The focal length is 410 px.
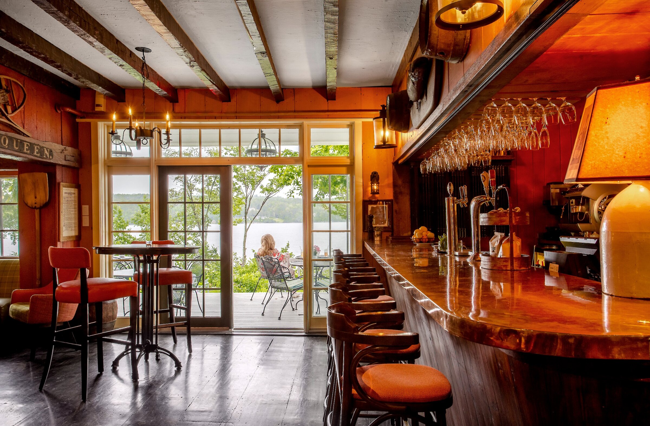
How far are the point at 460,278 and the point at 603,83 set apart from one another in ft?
5.16

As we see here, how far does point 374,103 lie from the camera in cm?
497

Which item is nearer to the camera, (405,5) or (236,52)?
(405,5)

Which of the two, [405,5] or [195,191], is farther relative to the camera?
[195,191]

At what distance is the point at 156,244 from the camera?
4180 mm

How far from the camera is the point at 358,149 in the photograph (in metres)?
4.94

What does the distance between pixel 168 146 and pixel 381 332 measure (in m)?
3.92

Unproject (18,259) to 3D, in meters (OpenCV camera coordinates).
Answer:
(-3.74, 0.57, 4.98)

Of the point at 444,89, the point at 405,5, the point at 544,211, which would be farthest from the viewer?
the point at 544,211

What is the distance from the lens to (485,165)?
185 inches

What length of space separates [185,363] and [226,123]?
2.87m

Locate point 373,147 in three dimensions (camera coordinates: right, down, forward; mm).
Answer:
(570, -774, 4816)

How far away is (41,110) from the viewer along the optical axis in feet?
14.4

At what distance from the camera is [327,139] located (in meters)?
5.15

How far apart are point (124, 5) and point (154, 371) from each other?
298 cm

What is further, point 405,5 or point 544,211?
point 544,211

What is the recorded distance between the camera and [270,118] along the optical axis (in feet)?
16.4

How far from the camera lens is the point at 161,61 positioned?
4.21 m

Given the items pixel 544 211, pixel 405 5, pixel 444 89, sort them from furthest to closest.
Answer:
1. pixel 544 211
2. pixel 405 5
3. pixel 444 89

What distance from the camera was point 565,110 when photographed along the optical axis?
241cm

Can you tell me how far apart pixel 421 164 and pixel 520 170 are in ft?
4.72

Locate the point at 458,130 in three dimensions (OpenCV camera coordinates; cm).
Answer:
(101, -62, 309)

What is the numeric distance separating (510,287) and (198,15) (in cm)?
302
